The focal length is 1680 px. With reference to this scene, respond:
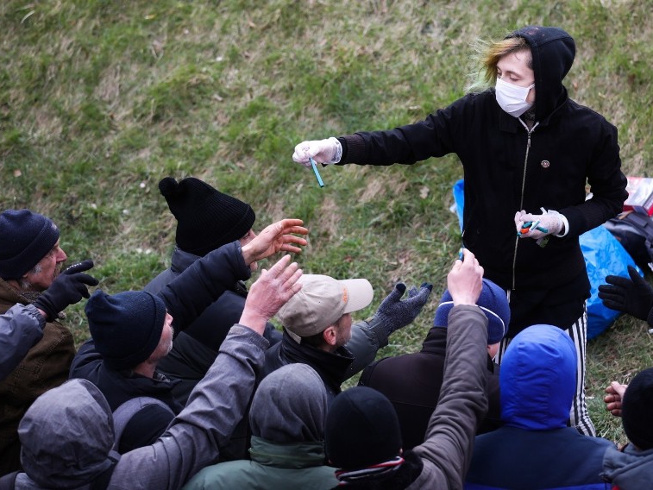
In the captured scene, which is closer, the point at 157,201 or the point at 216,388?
the point at 216,388

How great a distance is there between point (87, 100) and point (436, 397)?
826cm

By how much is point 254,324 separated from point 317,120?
269 inches

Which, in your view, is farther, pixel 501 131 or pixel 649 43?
pixel 649 43

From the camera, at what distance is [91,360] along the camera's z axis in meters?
6.39

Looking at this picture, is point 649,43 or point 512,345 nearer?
point 512,345

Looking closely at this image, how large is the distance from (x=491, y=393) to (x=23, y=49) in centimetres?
943

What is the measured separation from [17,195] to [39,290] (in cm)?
552

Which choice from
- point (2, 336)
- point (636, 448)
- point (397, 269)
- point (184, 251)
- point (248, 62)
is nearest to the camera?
point (636, 448)

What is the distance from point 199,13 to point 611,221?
5359 mm

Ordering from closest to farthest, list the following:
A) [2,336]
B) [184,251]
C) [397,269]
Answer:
1. [2,336]
2. [184,251]
3. [397,269]

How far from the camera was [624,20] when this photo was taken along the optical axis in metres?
12.2

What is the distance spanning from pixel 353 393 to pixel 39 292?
9.40ft

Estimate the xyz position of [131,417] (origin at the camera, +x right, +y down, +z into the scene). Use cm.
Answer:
(-65, 58, 563)

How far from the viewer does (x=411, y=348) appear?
33.2 feet

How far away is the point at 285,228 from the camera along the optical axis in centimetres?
755

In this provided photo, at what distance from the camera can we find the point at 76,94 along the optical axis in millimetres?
13834

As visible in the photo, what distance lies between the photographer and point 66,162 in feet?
42.9

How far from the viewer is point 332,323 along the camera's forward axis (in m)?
6.29

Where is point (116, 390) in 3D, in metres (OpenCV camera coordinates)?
(-0.73, 0.50, 5.82)

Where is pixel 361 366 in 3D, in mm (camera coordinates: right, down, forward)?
(162, 568, 7864)

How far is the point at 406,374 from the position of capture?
20.1 ft

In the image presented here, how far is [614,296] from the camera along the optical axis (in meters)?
7.41
